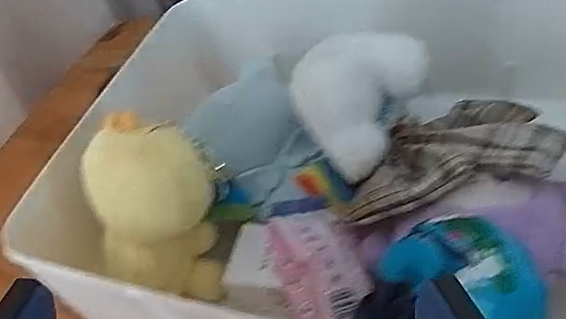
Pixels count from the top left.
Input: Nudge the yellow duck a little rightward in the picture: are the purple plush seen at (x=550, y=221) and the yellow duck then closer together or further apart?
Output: Closer together.
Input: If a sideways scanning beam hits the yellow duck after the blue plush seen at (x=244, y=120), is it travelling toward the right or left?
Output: Left.
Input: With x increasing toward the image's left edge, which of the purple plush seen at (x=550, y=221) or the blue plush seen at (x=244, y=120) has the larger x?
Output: The blue plush.
